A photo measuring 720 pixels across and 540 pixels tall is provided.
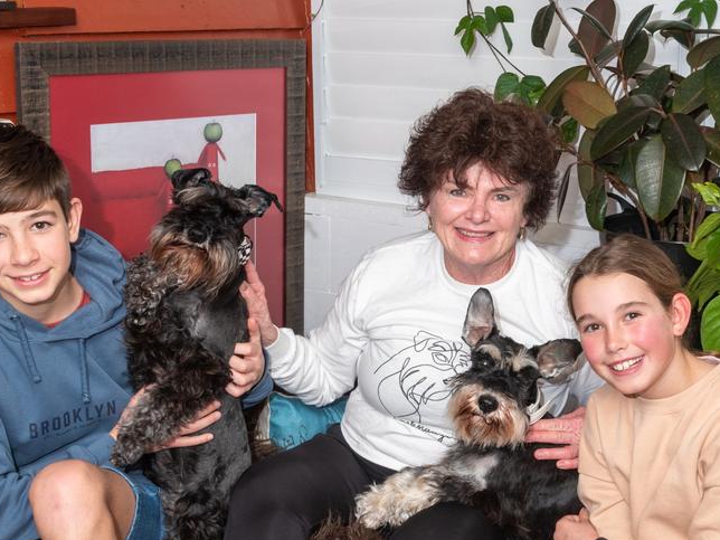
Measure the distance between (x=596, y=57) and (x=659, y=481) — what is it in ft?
4.52

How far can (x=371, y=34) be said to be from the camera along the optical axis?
375cm

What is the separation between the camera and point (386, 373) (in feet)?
7.96

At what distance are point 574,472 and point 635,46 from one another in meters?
1.19

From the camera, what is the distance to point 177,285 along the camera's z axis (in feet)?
7.44

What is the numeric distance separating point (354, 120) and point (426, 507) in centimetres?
183

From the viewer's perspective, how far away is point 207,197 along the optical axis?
89.9 inches

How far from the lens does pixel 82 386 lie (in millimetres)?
2328

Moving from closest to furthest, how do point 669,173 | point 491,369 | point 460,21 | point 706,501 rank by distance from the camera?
1. point 706,501
2. point 491,369
3. point 669,173
4. point 460,21

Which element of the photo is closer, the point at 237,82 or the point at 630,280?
the point at 630,280

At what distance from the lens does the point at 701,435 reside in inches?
72.9

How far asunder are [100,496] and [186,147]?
153cm

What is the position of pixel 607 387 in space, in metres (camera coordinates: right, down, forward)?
(0.46, 0.22, 2.07)

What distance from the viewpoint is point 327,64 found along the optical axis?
3.88m

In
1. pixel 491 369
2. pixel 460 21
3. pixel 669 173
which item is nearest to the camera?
pixel 491 369

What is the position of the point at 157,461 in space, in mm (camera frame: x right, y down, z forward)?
(-428, 403, 2414)

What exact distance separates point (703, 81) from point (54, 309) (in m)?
1.54

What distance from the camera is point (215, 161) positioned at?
11.5 ft

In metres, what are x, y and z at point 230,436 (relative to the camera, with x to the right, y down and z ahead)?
(-0.27, 0.35, 2.42)

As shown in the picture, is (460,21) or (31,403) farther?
(460,21)

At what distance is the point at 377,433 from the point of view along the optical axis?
97.1 inches

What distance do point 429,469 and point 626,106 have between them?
3.30 feet
